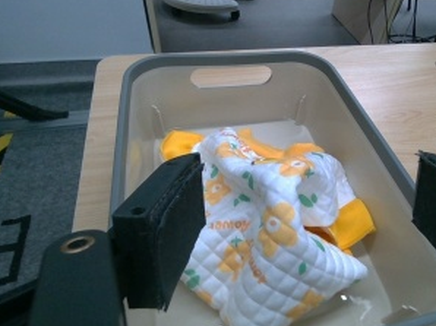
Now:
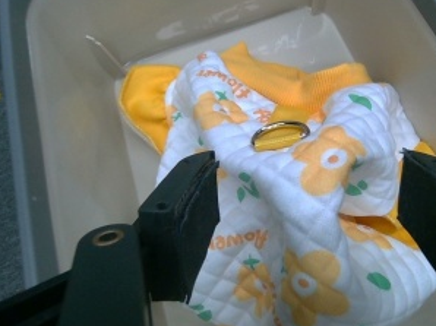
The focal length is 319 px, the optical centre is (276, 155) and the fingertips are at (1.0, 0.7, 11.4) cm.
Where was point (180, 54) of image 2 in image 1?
[207, 130]
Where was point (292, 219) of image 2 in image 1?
[272, 187]
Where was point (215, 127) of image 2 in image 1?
[228, 157]
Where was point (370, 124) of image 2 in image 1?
[321, 162]
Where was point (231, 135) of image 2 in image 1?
[238, 161]
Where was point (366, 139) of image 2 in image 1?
[317, 164]
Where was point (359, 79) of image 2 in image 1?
[318, 150]
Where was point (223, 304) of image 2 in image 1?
[209, 274]
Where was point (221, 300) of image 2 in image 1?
[209, 270]
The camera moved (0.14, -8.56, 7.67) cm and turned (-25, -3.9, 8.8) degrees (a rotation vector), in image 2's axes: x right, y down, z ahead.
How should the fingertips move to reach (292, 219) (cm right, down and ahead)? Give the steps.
Same point in image 1: (272, 187)
Lens distortion: small
Corrected for the turn = (272, 187) rotated by (25, 3.9, -8.8) degrees = (288, 42)
Parallax in y = 42 - 219 = -177 px
Pixels from centre = 42 - 155 = -113 px
Depth = (focal length × move down - pixels from centre × move ahead) / parallax = (319 × (-8.56) - (-113) × 7.67) / (-177) = (-2730.64 - (-866.71)) / (-177) = -1863.93 / (-177) = 10.5 cm
Right of the camera = (x - centre x) × depth / focal length = (292 - 276) × 10.5 / 319 = 0.5 cm
Down from the camera = (y - centre y) × depth / focal length = (219 - 155) × 10.5 / 319 = 2.1 cm
Offset = (right, down, depth) - fingertips = (0.5, 2.1, 10.5) - (1.0, 0.7, 11.4) = (-0.5, 1.4, -0.9) cm
Between the fingers? maybe
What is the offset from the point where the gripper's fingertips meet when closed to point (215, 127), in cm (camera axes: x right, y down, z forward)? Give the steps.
Same point in image 1: (228, 157)
Lens distortion: small
Corrected for the turn = (228, 157) rotated by (25, 3.9, -8.8) degrees = (236, 17)
Parallax in y = 17 - 127 = -110 px
Pixels from centre = 17 - 155 = -138 px
Depth = (focal length × move down - pixels from centre × move ahead) / parallax = (319 × (-8.56) - (-138) × 7.67) / (-110) = (-2730.64 - (-1058.46)) / (-110) = -1672.18 / (-110) = 15.2 cm
Right of the camera = (x - centre x) × depth / focal length = (215 - 276) × 15.2 / 319 = -2.9 cm
Down from the camera = (y - centre y) × depth / focal length = (127 - 155) × 15.2 / 319 = -1.3 cm
Offset = (right, down, depth) - fingertips = (-2.9, -1.3, 15.2) - (1.0, 0.7, 11.4) = (-3.9, -2.0, 3.8) cm
Between the fingers? no
